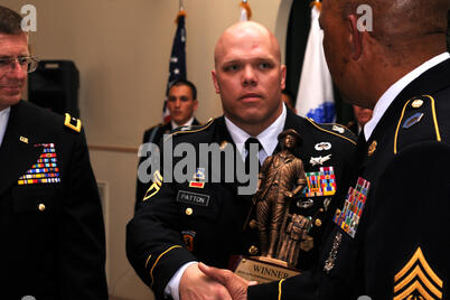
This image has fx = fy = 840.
<question>Give me the direct distance from the trophy statue @ x=278, y=215 to the eyeglasses @ x=9, y=62. Use m.</question>
<answer>In the real scene, the trophy statue @ x=278, y=215 and the eyeglasses @ x=9, y=62 are separated by 0.75 metres, point to point.</answer>
<question>I'd like to know which is nearer the camera: the trophy statue or the eyeglasses.</question>
<answer>Of the trophy statue and the eyeglasses, nearest the camera position is the trophy statue.</answer>
<question>Under 1 metre from the camera, the bald soldier @ x=221, y=198? (Y/N)</question>
<answer>N</answer>
<question>Tell me how far into the scene the military dress uniform jacket @ x=216, y=204 sits, measured from the camera. Use m.</question>
<answer>From the lens, the military dress uniform jacket @ x=216, y=204 is about 1.84 metres away.</answer>
<question>For this image, determine the depth of the spot at x=18, y=113. Use m.</question>
<answer>The camera is separated from the spot at x=18, y=113 by 2.02 metres.</answer>
